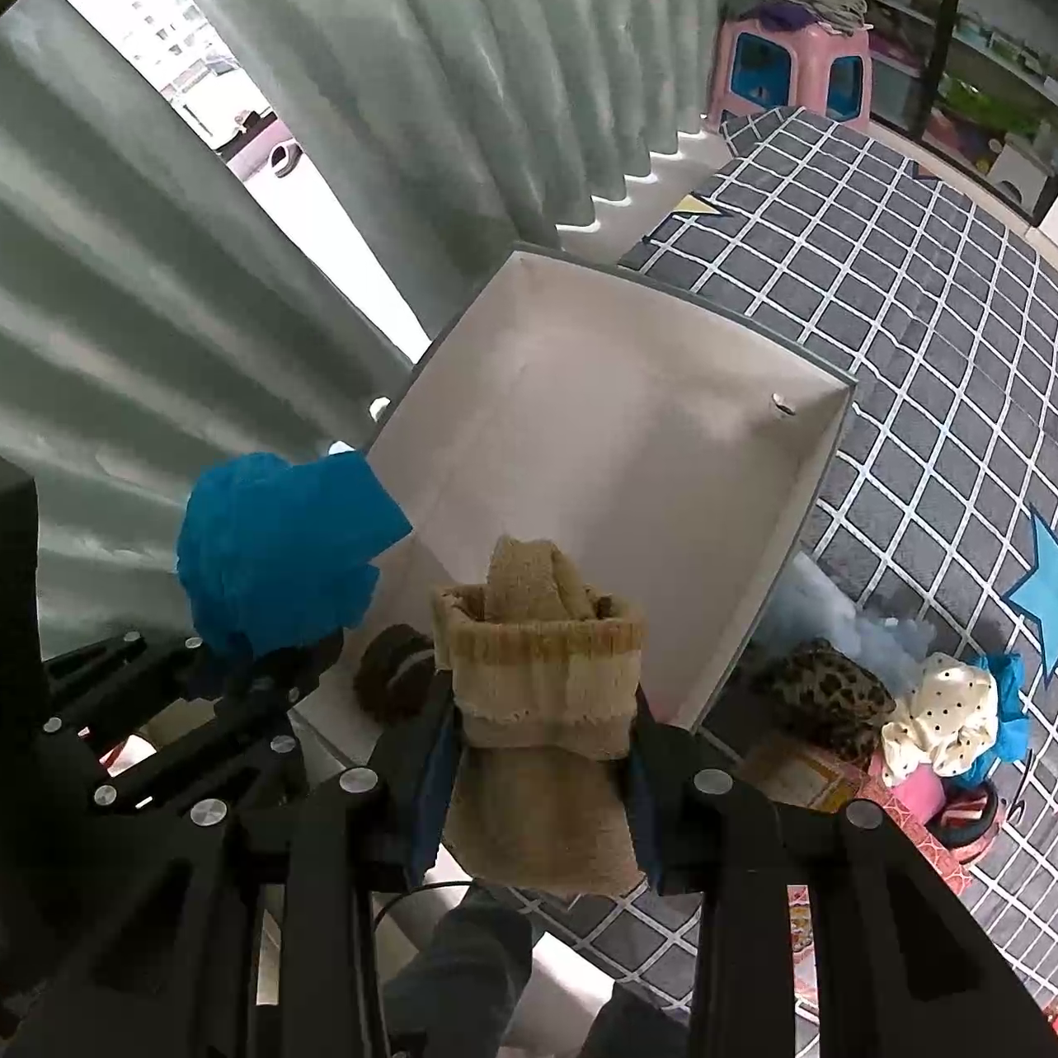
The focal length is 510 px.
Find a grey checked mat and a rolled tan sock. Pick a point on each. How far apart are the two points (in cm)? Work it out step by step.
Grey checked mat: pixel (943, 336), depth ≈ 27.7 cm
Rolled tan sock: pixel (538, 676), depth ≈ 9.4 cm
Difference in the image plane ≈ 37.5 cm
Depth difference = 27.7 − 9.4 = 18.3 cm
Distance = √(difference in the image plane² + depth difference²) = √(37.5² + 18.3²) = 41.7 cm
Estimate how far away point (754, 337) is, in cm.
22.0
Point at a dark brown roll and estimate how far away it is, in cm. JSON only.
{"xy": [391, 676], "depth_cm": 26.7}
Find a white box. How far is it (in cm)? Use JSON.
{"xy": [613, 383], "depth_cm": 32.3}
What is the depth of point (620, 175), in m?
0.915
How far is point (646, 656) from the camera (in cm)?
28.8
